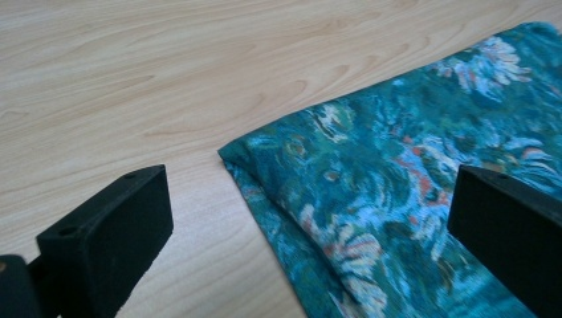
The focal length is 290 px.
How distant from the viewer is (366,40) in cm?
30.4

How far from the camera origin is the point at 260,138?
0.636 feet

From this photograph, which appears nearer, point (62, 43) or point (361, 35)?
point (62, 43)

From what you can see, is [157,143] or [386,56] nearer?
[157,143]

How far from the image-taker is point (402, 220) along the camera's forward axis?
190mm

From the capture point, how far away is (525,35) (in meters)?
0.308

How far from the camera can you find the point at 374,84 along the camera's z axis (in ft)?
0.883

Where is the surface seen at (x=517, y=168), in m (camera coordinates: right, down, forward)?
(0.182, 0.007, 0.219)

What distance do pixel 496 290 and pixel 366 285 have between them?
0.080 meters

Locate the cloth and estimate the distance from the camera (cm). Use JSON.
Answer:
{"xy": [410, 153], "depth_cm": 21.8}

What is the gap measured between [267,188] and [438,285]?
0.386 ft

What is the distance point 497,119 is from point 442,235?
0.130 meters

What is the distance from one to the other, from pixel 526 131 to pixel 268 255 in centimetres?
24.3

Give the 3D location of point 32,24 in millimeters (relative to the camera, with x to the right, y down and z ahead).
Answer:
(-226, -123, 260)

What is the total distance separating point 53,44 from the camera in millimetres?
250

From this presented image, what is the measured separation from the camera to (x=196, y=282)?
16.3 centimetres

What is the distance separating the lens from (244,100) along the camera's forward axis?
0.241 metres

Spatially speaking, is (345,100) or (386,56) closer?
(345,100)
